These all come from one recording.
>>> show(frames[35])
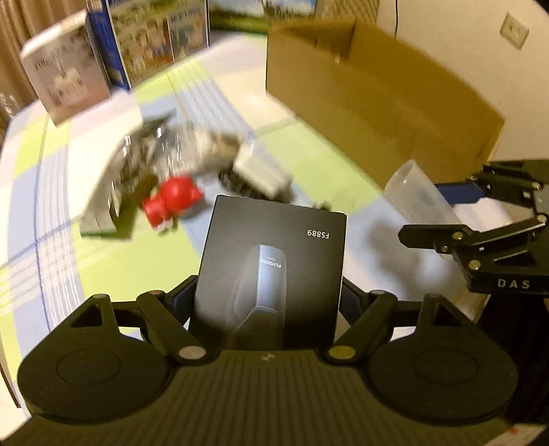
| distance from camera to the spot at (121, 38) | 12 in |
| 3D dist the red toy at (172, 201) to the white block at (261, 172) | 4 in |
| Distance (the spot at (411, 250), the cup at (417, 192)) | 6 in |
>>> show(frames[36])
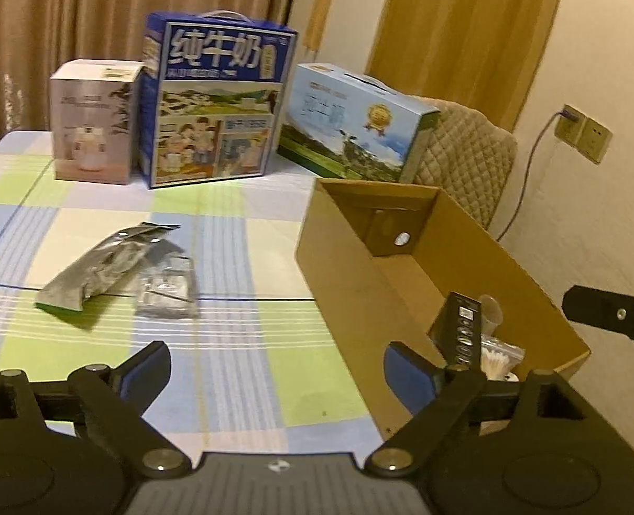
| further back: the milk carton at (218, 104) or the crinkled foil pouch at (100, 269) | the milk carton |
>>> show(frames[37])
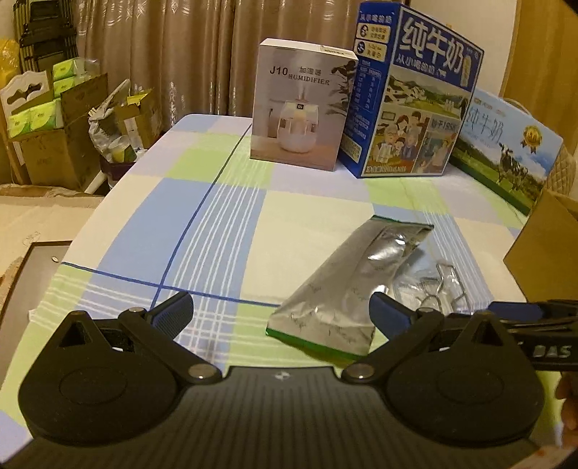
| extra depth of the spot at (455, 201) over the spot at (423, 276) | 6 in |
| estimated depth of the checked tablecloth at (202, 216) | 12 in |
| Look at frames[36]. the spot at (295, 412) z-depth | 14 in |
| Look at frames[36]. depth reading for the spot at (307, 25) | 43 in |
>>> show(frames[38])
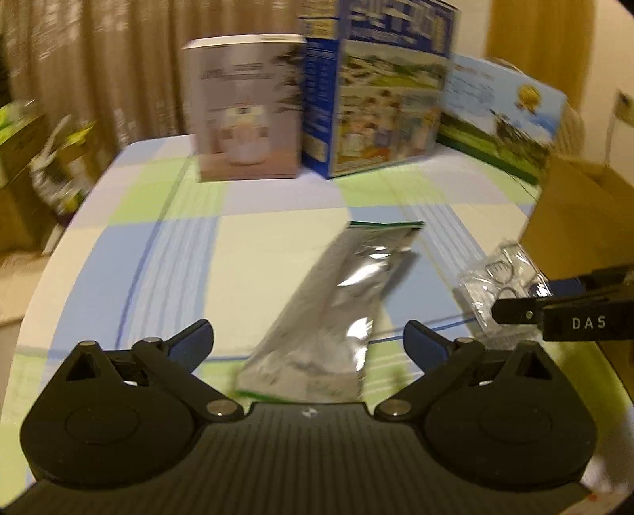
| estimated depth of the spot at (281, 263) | 11 in |
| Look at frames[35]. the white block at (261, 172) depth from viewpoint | 10 in |
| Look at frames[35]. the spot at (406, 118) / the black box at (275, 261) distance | 8 in |
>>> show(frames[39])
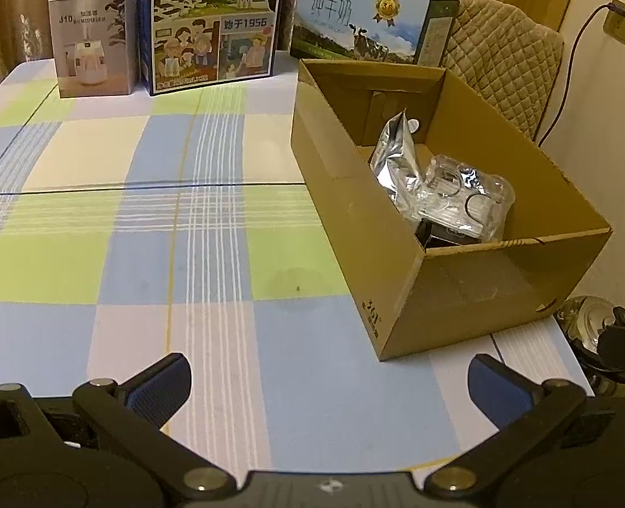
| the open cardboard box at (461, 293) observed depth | 12 in |
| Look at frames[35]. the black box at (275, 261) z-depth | 5 in |
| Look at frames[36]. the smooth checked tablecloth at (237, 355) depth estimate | 16 in |
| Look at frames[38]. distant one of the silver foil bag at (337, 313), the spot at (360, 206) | the spot at (360, 206) |
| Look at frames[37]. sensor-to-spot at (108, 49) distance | 41 in |
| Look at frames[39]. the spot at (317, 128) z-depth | 17 in |
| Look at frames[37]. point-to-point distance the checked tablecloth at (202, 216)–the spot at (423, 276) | 10 in |
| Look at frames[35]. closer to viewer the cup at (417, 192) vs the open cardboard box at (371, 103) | the cup |
